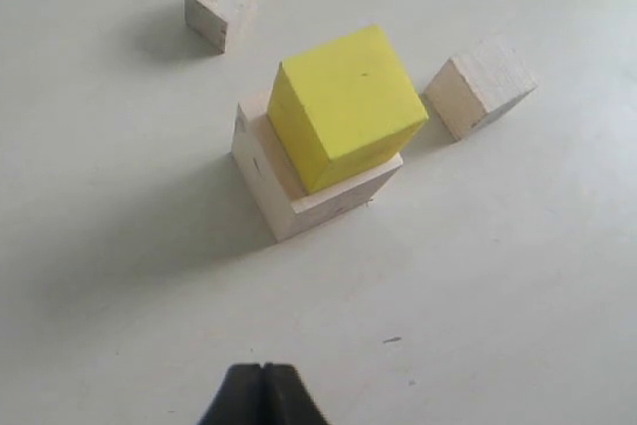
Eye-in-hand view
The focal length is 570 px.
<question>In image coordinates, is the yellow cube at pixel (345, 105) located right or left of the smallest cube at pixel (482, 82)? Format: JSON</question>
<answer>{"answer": "left"}</answer>
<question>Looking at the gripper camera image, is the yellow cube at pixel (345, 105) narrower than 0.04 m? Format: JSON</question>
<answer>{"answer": false}</answer>
